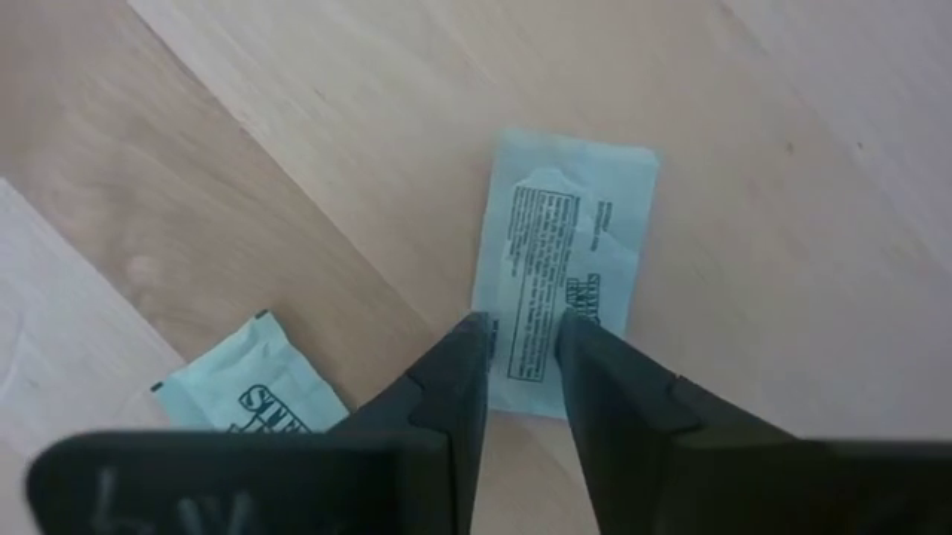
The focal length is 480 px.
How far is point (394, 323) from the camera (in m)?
0.107
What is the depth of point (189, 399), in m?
0.110
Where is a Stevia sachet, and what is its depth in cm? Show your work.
Position in the image: (567, 268)
Opposite edges: (530, 413), (580, 139)
Size in the image = sqrt((580 - 530)^2 + (413 - 139)^2) = 279 px
True size ≈ 6.2 cm
Depth = focal length * true size / size in the image = 480 * 6.2 / 279 = 10.7 cm
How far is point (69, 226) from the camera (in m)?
0.105
